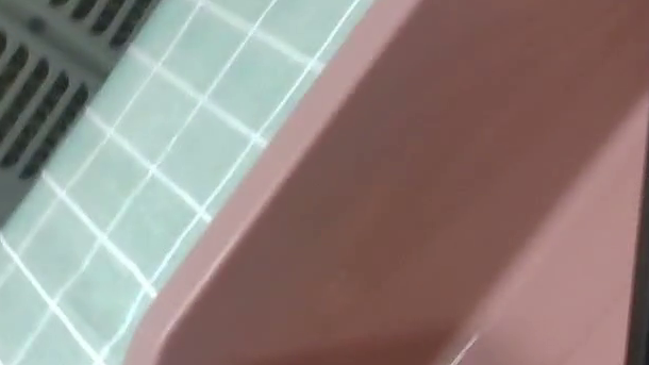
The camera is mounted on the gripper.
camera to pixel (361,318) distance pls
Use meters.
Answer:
0.290 m
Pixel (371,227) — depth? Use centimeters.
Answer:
27.7 cm
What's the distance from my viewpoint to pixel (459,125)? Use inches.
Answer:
10.9 in
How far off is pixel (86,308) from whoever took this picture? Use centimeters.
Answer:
40.4 cm
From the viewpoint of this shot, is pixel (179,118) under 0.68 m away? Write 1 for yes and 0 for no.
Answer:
1
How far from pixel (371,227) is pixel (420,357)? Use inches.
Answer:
2.1 in
